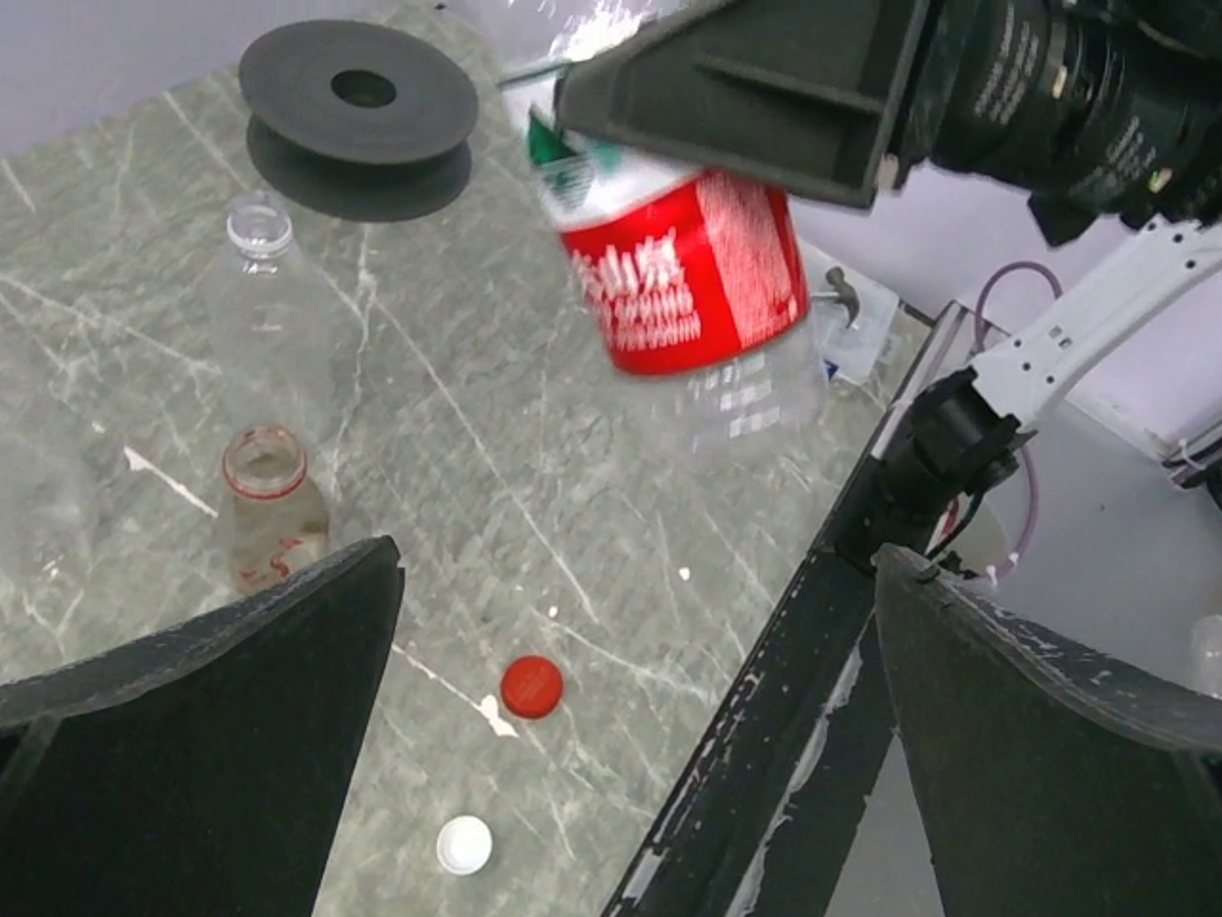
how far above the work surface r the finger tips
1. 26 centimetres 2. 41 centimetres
2
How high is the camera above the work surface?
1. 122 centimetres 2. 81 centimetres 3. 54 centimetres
3
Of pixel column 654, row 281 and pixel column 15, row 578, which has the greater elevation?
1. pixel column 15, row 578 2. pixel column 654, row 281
2
